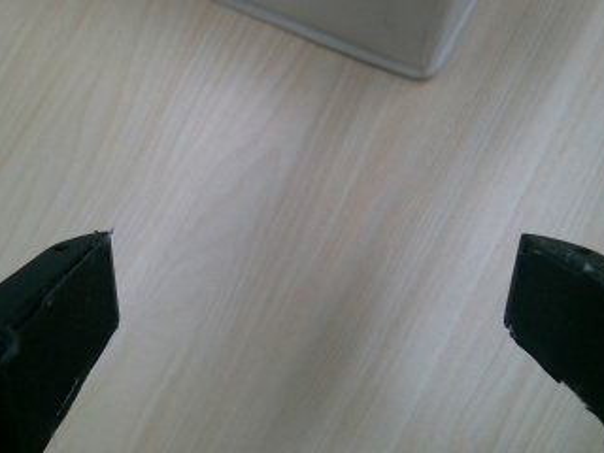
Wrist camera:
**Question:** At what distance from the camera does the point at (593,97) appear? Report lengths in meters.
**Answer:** 0.233m.

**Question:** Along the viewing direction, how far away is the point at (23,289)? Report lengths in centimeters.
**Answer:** It's 6.2cm away.

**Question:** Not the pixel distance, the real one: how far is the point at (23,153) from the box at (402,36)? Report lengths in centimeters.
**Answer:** Looks like 25.0cm.

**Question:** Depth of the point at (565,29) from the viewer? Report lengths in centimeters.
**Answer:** Close to 24.3cm.

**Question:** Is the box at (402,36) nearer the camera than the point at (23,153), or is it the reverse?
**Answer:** The box at (402,36).

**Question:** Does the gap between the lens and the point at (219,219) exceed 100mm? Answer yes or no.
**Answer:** yes

